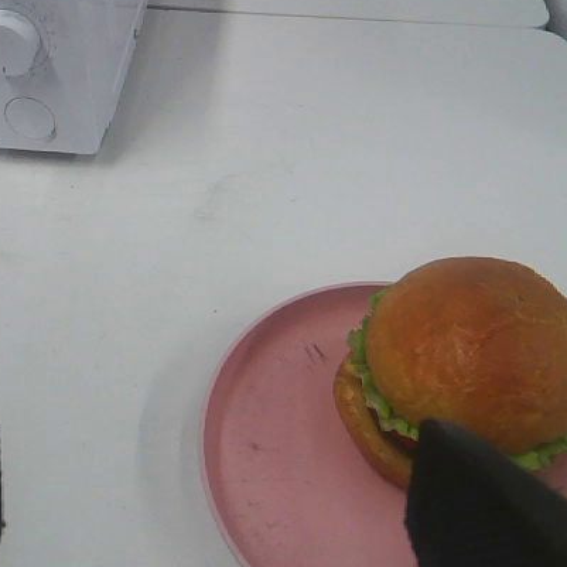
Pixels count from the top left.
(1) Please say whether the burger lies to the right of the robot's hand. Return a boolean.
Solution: true
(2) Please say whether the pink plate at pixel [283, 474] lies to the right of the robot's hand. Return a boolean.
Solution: true
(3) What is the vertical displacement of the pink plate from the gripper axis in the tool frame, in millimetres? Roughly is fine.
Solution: Nudge it 151 millimetres down.
